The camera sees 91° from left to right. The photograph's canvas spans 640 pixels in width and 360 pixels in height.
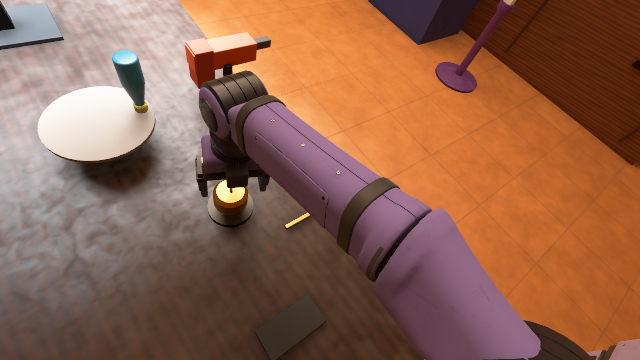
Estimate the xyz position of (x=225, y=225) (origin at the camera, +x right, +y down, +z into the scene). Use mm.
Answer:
(-193, 93, 647)

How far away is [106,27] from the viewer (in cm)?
90.0

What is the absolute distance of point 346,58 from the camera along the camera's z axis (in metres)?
2.418

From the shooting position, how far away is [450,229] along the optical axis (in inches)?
9.69

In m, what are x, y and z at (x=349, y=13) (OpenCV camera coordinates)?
(0.261, -1.473, 2.801)

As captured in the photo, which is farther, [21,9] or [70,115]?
[21,9]

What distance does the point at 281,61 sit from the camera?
2.224 meters

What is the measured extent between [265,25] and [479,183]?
1910mm

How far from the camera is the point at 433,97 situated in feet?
7.845

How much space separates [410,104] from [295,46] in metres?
0.951

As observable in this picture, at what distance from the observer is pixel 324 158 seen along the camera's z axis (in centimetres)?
29.9

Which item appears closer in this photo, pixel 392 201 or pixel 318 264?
pixel 392 201

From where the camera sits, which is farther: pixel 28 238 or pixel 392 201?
pixel 28 238

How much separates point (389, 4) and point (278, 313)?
9.749ft

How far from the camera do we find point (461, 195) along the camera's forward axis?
1907mm

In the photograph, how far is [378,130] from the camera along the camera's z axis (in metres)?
2.058

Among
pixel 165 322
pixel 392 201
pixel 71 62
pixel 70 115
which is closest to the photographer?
pixel 392 201

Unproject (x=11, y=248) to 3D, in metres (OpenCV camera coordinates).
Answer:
(-0.534, 0.119, 0.548)

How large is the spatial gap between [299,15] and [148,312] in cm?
259.9

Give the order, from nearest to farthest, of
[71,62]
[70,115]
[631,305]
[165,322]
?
[165,322] → [70,115] → [71,62] → [631,305]

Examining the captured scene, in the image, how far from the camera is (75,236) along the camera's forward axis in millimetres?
581

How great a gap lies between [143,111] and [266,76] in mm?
1540

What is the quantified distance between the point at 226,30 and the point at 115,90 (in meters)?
1.837
